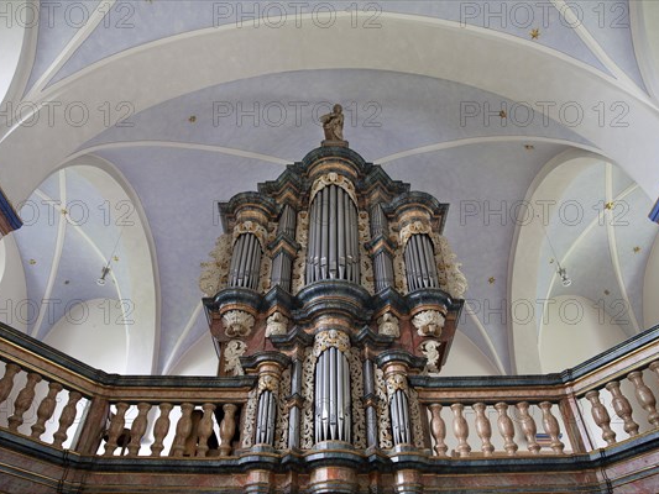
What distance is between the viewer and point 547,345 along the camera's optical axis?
1362 centimetres

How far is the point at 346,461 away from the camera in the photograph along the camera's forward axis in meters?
5.01

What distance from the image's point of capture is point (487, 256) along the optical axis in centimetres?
1272

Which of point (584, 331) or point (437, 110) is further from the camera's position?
point (584, 331)

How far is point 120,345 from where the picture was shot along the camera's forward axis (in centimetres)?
1387

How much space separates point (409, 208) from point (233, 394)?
4160mm

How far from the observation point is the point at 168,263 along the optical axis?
12.9 m

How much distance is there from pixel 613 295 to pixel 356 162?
319 inches

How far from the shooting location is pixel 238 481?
17.1 feet

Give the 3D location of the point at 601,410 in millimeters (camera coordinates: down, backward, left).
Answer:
(1515, -5384, -2516)

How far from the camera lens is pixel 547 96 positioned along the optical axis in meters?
9.26

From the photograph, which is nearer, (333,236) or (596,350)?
(333,236)

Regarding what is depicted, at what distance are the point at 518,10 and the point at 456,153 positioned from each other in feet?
10.7

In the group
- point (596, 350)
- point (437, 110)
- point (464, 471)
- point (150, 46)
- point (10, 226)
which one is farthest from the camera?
point (596, 350)

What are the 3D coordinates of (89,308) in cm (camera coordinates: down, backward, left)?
(153, -1464, 599)

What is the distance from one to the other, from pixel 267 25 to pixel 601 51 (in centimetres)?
511

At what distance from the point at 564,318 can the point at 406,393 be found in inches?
378

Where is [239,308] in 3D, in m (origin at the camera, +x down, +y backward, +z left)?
(0.73, -7.02, 1.08)

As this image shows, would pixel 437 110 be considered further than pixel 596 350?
No

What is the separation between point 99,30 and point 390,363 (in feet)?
21.6

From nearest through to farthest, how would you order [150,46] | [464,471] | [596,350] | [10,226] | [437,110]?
[464,471] → [10,226] → [150,46] → [437,110] → [596,350]

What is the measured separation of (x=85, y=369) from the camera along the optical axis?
5709mm

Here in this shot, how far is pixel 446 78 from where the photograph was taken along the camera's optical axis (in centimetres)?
1004
